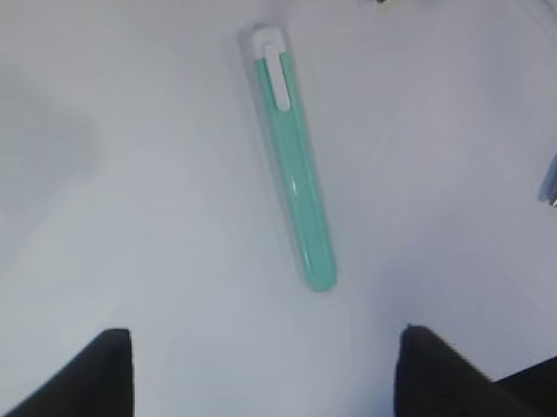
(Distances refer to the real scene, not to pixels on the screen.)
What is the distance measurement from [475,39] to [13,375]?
10.83 inches

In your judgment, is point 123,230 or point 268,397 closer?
point 123,230

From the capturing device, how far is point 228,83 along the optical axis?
273mm

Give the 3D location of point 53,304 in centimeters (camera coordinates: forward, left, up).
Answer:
(28.5, 11.0, -4.7)

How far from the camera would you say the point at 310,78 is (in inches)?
10.90

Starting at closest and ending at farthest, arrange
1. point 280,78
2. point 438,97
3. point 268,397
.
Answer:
1. point 280,78
2. point 438,97
3. point 268,397

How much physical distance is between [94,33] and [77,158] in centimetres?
5.7

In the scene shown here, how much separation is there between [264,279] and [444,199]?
9.6cm

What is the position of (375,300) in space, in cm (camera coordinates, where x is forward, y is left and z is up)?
(30.1, -4.9, -4.7)

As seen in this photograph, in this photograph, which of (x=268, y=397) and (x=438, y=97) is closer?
(x=438, y=97)

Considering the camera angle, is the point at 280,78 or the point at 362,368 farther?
the point at 362,368

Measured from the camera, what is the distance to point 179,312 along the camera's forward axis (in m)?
0.292

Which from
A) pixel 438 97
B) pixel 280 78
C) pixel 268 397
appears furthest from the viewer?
pixel 268 397

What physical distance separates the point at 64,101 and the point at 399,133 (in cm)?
15.7

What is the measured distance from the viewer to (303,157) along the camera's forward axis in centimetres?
27.5

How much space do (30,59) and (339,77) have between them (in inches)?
5.51

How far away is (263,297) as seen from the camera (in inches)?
11.61

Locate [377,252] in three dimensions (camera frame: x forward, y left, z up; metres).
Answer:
(0.296, -0.049, -0.022)

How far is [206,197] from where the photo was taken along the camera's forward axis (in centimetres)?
28.2

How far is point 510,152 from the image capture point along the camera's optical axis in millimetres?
293

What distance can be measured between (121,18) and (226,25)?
0.047m

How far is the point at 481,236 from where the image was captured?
30.0 cm

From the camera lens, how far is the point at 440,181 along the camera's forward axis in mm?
292
